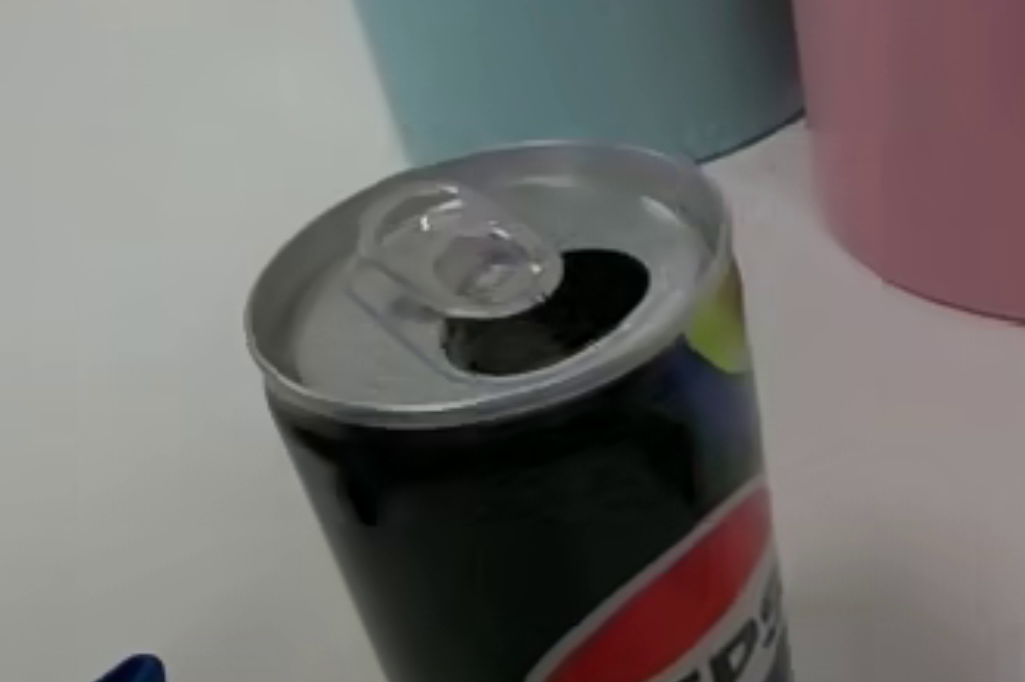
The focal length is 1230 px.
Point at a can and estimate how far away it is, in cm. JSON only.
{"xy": [534, 443], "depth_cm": 11.4}
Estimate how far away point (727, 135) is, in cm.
35.4
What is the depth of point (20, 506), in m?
0.28
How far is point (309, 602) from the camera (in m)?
0.24
